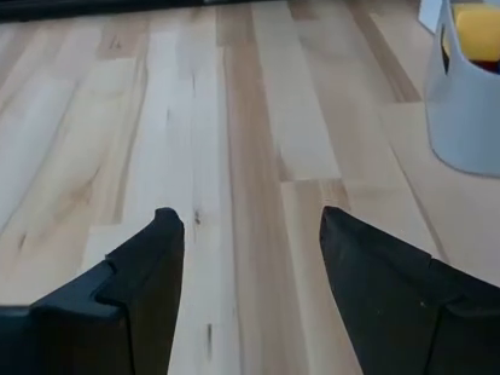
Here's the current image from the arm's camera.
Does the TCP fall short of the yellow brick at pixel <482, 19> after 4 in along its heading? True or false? true
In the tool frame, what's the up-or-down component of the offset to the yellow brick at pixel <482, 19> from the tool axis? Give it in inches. up 2.2
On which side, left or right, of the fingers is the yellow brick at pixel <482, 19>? right
